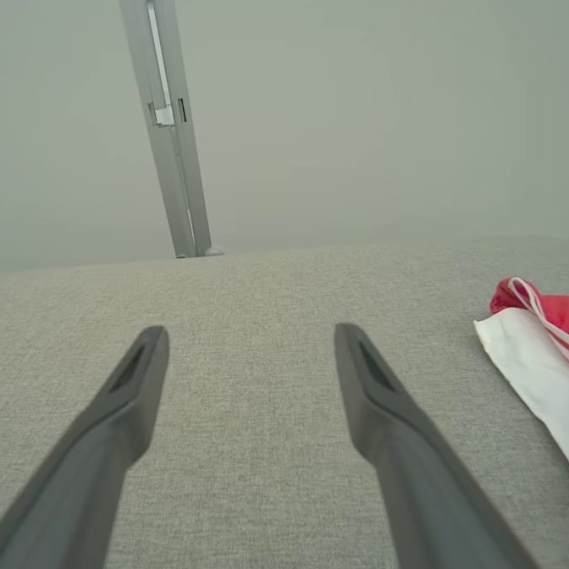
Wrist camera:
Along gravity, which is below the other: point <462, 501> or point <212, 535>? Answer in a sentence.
Of point <462, 501> and point <212, 535>, point <212, 535> is lower.

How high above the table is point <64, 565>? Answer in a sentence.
Point <64, 565> is 5.4 in above the table.

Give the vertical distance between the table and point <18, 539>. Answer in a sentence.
Point <18, 539> is 5.5 in above the table.

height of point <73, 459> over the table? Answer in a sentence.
Measured up from the table, point <73, 459> is at 5.4 in.

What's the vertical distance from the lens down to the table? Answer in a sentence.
The camera is 7.7 in above the table.

